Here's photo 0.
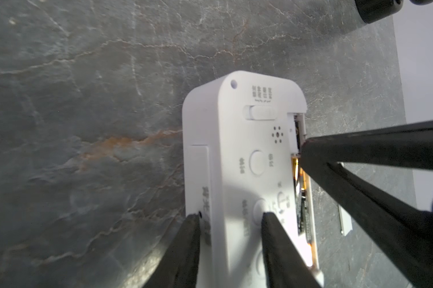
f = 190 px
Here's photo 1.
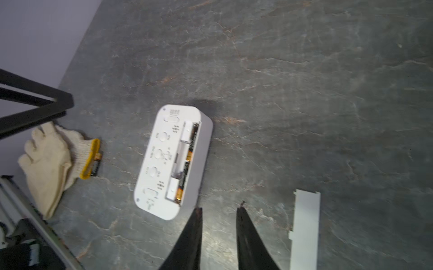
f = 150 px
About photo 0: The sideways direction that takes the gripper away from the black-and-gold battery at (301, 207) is left.
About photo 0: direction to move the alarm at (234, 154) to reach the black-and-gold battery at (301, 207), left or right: right
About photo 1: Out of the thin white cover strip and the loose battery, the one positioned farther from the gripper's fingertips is the loose battery.
